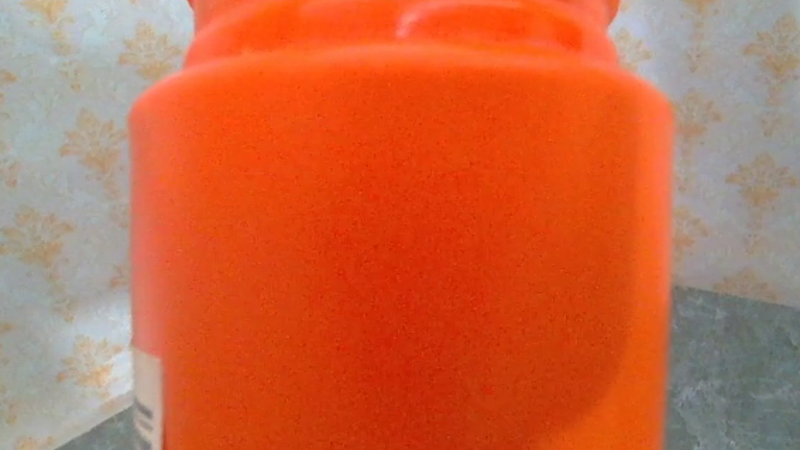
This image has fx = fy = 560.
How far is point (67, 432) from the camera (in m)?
0.483
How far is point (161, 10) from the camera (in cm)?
50.5
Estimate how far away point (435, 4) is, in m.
0.046
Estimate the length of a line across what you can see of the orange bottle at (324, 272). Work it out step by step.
Physical size ≈ 5.1 cm
Opposite edges: (134, 272), (668, 272)
Apparent size = 668 - 134 = 534 px
